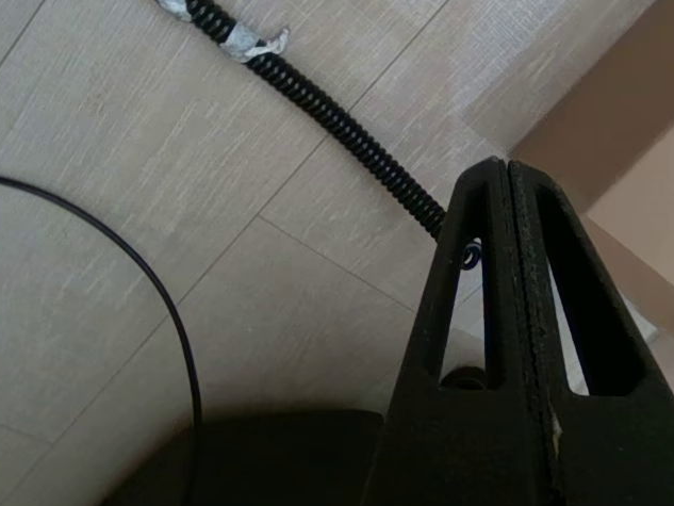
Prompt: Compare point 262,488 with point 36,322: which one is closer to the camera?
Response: point 262,488

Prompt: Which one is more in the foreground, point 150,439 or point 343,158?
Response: point 343,158

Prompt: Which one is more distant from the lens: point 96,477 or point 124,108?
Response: point 96,477

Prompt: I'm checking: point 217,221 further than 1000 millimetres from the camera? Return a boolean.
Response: false

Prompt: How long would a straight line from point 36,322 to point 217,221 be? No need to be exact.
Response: 183 millimetres

